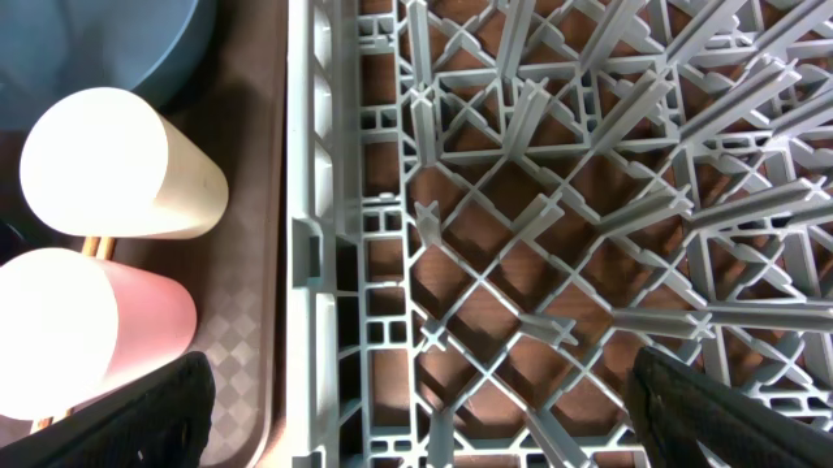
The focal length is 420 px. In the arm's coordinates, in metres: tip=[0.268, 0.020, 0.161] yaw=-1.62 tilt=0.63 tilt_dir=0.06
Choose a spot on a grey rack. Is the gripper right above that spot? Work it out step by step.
Grey rack: at (521, 195)
Going straight down, the gripper lands at: (434, 345)
Gap right in the image ≈ 0.056 m
Gap up in the image ≈ 0.092 m
Image right, in the arm's axes = (cos(yaw), sin(yaw)) = (cos(-1.62), sin(-1.62)) = (-0.049, -0.999)
Image up, in the arm's axes = (-sin(yaw), cos(yaw)) = (0.999, -0.049)
Move = gap right × image right + gap up × image up = 0.056 × (-0.049, -0.999) + 0.092 × (0.999, -0.049) = (0.089, -0.060) m
Target = tip + move = (0.268, 0.020) + (0.089, -0.060) = (0.357, -0.040) m
Distance to move = √(0.089² + (-0.060)²) = 0.107 m
Lined up (within 0.02 m)? 0.107 ≥ 0.02, so no
